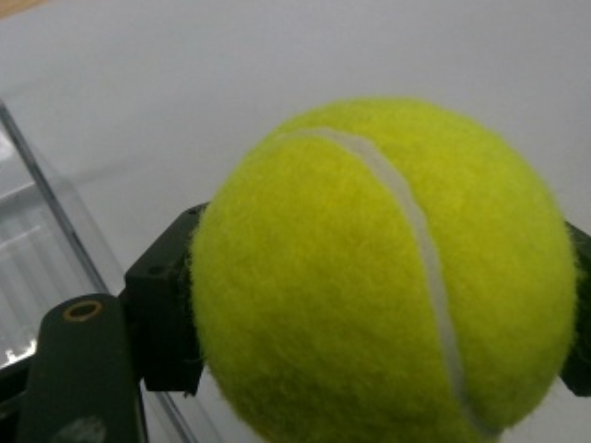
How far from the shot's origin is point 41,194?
0.728ft

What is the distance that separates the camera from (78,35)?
251 mm

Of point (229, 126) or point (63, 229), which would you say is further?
point (229, 126)

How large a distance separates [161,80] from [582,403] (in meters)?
0.32

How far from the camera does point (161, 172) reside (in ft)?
0.77

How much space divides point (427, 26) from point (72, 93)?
0.791 feet

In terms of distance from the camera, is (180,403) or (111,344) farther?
(180,403)

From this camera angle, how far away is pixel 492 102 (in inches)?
10.93

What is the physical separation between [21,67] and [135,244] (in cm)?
12.7

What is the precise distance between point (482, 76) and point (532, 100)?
4.2 centimetres

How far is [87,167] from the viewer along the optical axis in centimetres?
23.0

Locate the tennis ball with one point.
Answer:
(383, 277)

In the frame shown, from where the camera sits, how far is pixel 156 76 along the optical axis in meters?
0.25

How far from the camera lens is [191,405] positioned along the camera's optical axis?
20.3 cm

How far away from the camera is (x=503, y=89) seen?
0.926ft

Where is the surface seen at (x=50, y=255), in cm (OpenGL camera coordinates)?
(-12.6, -1.8, -21.4)

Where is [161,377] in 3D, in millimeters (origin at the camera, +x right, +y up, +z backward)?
(-25, -30, -78)

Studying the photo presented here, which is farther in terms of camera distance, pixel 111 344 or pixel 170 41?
pixel 170 41
